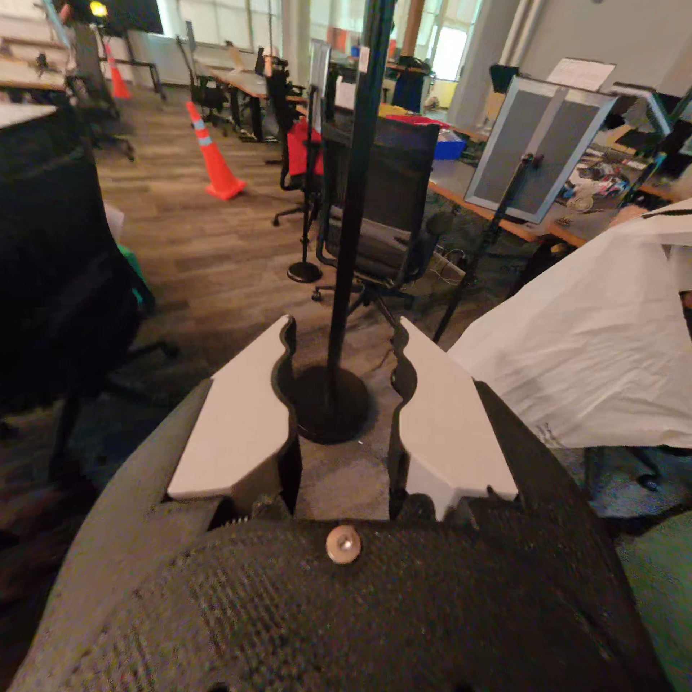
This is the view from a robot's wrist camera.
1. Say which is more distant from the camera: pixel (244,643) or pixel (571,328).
pixel (571,328)
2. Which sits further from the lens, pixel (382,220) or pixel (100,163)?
pixel (100,163)
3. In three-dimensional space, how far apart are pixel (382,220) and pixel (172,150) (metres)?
~3.90 metres
